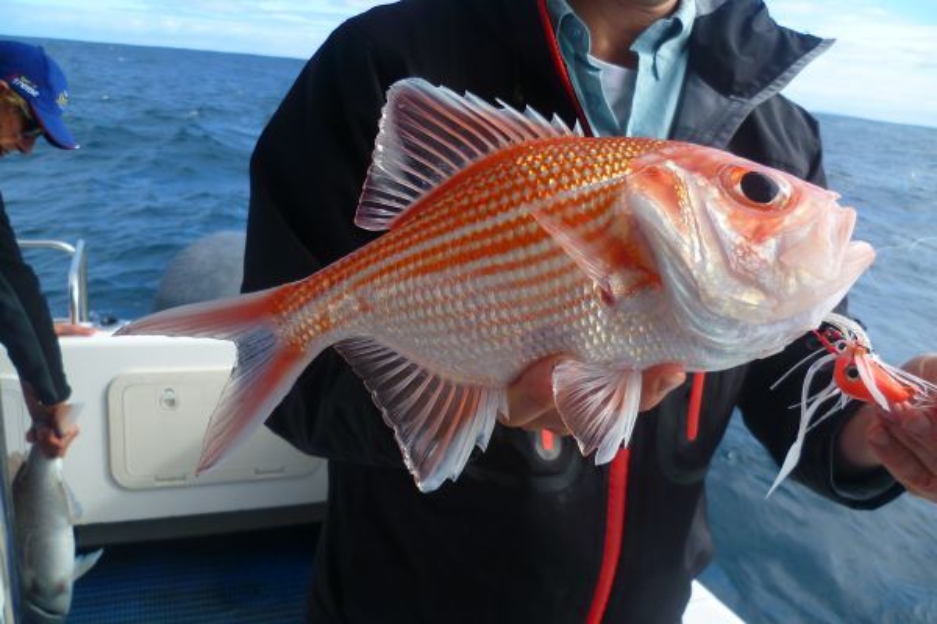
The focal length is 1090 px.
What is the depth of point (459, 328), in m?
0.66
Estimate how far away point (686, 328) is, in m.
0.61
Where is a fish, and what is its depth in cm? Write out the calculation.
Position in the image: (530, 278)
Edge pixels: (117, 334), (855, 222)
Size in the image = √((855 − 117)² + (334 − 222)²) = 746 px
Actual size ≈ 44.0 cm
Distance from the camera = focal length × actual size ÷ size in the image = 1090 × 44.0 ÷ 746 = 64.3 cm
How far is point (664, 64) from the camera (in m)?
0.84
